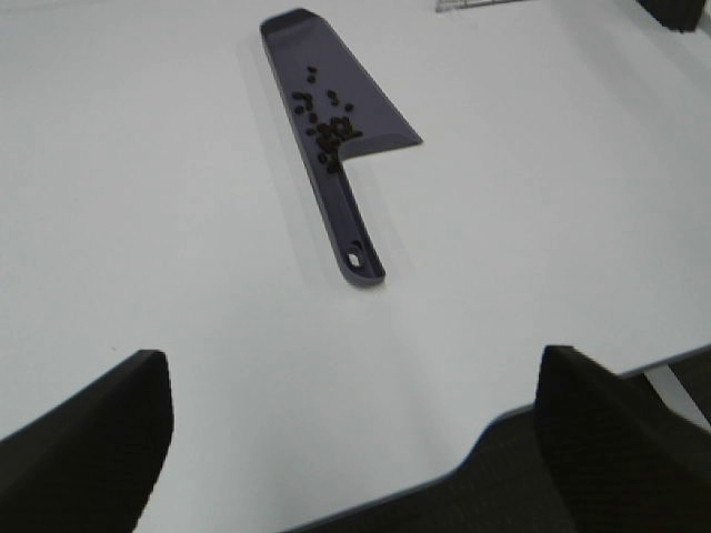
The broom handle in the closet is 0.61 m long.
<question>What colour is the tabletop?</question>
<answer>White</answer>
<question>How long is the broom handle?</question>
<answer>The broom handle is 0.61 m long.</answer>
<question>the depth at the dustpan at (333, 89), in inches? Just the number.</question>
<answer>21.5</answer>
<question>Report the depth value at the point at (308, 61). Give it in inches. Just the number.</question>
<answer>22.2</answer>
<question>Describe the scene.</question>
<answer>A dark scoop shaped like a small dustpan lies on a plain white table, with a number of small dark bean-like pieces in it. Two black gripper fingers reach in from the bottom corners. Parts of other objects show at the top right edge.</answer>
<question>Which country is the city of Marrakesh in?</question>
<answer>Morocco</answer>
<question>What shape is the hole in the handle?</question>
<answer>The hole in the handle is a rounded oval.</answer>
